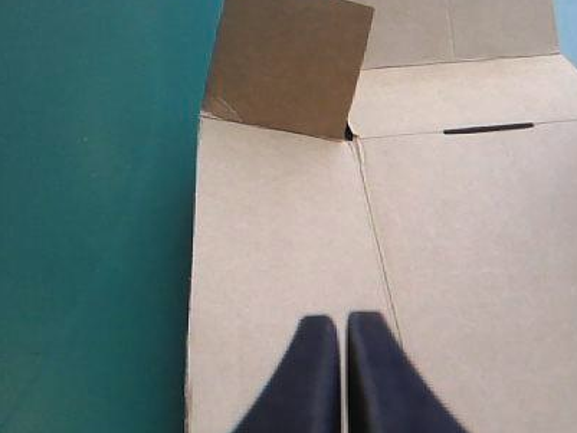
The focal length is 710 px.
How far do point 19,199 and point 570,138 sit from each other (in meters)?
0.329

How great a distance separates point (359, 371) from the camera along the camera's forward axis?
0.097 m

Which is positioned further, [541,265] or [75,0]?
[75,0]

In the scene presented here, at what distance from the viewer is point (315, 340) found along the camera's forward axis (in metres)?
0.107

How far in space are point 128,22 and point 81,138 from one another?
0.163m

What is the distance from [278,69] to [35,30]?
0.290m

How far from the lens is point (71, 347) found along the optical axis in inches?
13.80

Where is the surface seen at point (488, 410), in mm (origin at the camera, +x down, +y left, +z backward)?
(79, -82, -291)

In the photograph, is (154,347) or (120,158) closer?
(154,347)

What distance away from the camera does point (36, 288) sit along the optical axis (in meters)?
0.378

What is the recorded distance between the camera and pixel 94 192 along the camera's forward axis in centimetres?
43.4

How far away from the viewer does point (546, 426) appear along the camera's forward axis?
0.940ft

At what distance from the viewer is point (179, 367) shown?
33.9 cm

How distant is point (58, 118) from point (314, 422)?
0.445 metres

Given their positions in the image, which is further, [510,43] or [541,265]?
[510,43]

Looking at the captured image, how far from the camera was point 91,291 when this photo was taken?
375 millimetres

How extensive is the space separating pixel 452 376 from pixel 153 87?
1.046 ft

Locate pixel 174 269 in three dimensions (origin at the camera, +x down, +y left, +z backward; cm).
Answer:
(2.8, 6.0, -38.4)

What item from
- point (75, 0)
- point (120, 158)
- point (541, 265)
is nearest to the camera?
point (541, 265)

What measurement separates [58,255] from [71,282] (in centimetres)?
2.3

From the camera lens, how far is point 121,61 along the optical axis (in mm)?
546

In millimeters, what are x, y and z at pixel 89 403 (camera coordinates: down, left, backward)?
(82, 87, -328)

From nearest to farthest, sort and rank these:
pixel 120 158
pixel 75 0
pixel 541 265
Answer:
pixel 541 265 < pixel 120 158 < pixel 75 0
